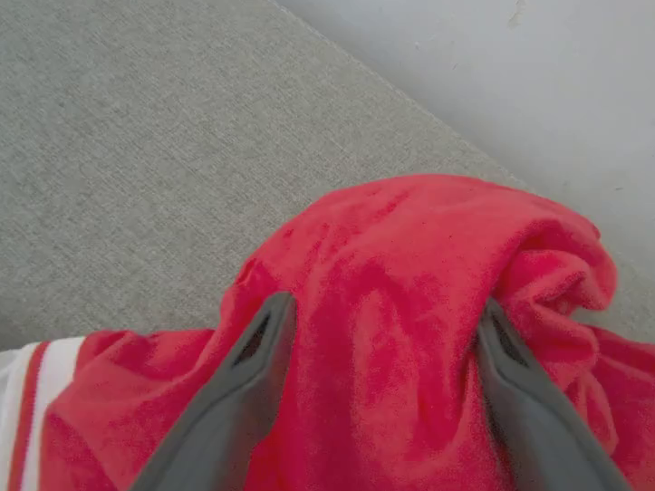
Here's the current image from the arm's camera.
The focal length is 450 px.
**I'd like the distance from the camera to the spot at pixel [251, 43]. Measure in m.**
0.238 m

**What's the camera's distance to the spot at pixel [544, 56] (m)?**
0.220 m

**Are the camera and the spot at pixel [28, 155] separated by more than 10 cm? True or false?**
true

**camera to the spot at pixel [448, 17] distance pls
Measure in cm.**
24.6 cm

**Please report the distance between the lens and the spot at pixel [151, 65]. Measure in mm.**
221 mm

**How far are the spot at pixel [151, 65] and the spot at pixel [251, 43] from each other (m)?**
0.051 m

